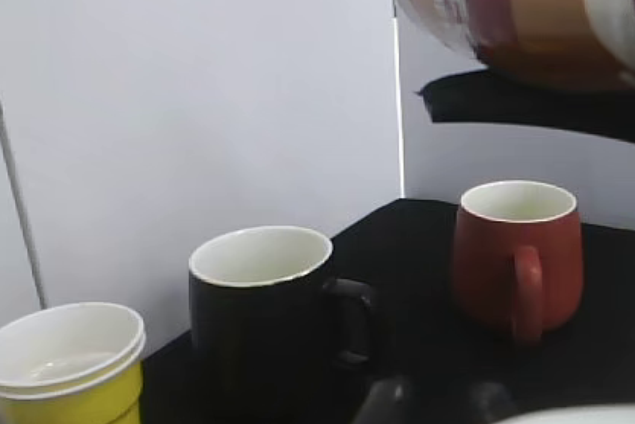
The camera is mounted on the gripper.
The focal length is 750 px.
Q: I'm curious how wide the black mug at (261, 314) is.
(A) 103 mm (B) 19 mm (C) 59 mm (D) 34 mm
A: A
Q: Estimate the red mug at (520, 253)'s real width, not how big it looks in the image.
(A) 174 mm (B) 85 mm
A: B
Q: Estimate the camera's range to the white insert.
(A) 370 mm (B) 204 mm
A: A
